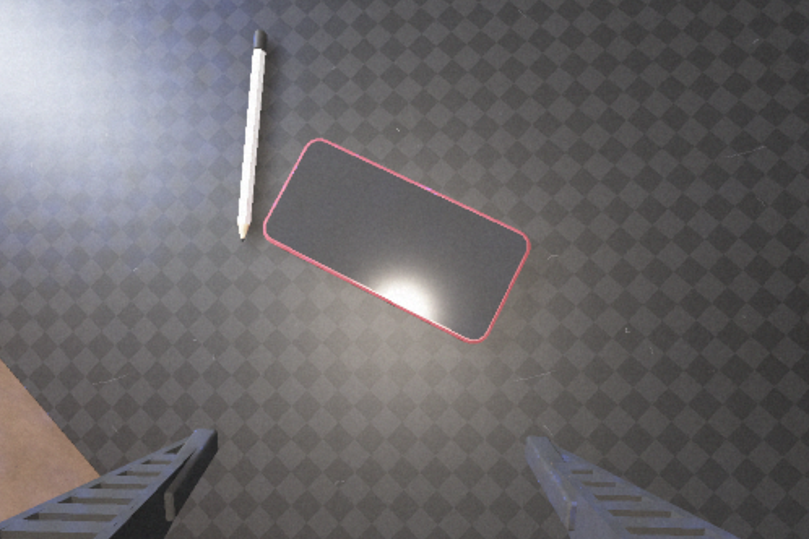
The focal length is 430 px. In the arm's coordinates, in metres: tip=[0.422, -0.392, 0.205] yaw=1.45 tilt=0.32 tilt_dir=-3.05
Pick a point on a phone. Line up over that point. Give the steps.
Phone: pixel (397, 241)
Spot straight below the gripper: (385, 393)
Gap right in the image ≈ 0.005 m
Gap up in the image ≈ 0.084 m
Image right, in the arm's axes = (cos(yaw), sin(yaw)) = (cos(1.45), sin(1.45)) = (0.121, 0.993)
Image up, in the arm's axes = (-sin(yaw), cos(yaw)) = (-0.993, 0.121)
Move = gap right * image right + gap up * image up = 0.005 * (0.121, 0.993) + 0.084 * (-0.993, 0.121) = (-0.083, 0.015) m
Goal = tip + move = (0.422, -0.392) + (-0.083, 0.015) = (0.339, -0.377) m
Distance to move = sqrt((-0.083)^2 + 0.015^2) = 0.084 m
Lined up already (within 0.02 m)? 0.084 >= 0.02, so no
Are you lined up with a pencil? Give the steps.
Pencil: pixel (252, 132)
Spot straight below the gripper: (385, 393)
Gap right in the image ≈ -0.082 m
Gap up in the image ≈ 0.149 m
Image right, in the arm's axes = (cos(yaw), sin(yaw)) = (cos(1.45), sin(1.45)) = (0.121, 0.993)
Image up, in the arm's axes = (-sin(yaw), cos(yaw)) = (-0.993, 0.121)
Move = gap right * image right + gap up * image up = -0.082 * (0.121, 0.993) + 0.149 * (-0.993, 0.121) = (-0.158, -0.063) m
Goal = tip + move = (0.422, -0.392) + (-0.158, -0.063) = (0.264, -0.455) m
Distance to move = sqrt((-0.158)^2 + (-0.063)^2) = 0.170 m
Lined up (within 0.02 m)? 0.170 >= 0.02, so no
